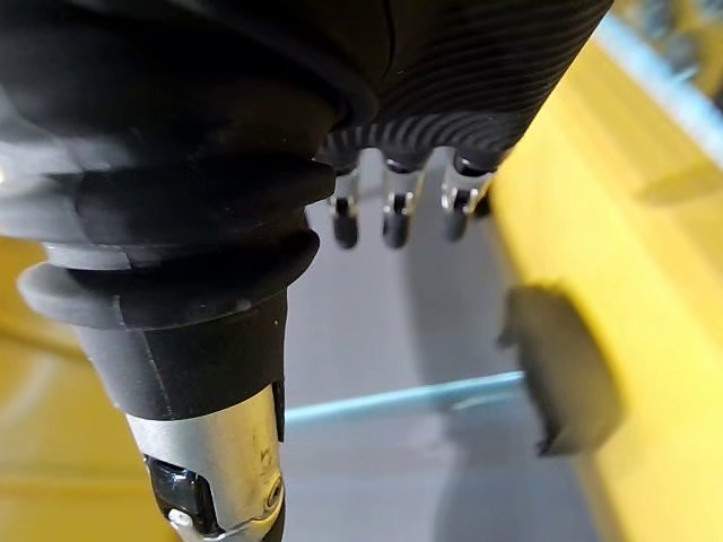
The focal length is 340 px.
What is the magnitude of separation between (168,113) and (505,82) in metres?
0.070

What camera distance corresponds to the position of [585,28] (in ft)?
0.221

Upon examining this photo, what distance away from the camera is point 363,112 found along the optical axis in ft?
0.228

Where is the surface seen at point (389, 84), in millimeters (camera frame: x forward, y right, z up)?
(72, 8, 42)

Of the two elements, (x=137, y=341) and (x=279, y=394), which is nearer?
(x=137, y=341)

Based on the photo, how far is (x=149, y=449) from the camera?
3.17 inches

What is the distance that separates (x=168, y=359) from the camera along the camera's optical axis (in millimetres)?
68

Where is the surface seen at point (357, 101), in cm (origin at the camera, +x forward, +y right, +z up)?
(6.6, 0.1, 3.5)

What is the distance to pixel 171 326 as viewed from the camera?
0.061 meters

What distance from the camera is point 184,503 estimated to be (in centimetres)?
8.5

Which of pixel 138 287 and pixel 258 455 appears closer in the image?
pixel 138 287

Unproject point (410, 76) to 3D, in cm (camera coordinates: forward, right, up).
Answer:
(7.1, 1.2, 4.4)

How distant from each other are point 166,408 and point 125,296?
0.030 meters

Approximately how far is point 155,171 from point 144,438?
0.063m

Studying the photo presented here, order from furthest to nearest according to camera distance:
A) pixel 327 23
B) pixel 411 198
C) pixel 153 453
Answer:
1. pixel 411 198
2. pixel 153 453
3. pixel 327 23

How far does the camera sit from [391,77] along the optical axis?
0.069m

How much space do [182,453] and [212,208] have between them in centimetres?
6.2

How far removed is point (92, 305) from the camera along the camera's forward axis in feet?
0.189

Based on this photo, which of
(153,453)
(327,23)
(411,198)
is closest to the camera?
(327,23)

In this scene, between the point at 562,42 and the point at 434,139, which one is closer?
the point at 562,42

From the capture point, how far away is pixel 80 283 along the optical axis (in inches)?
2.31
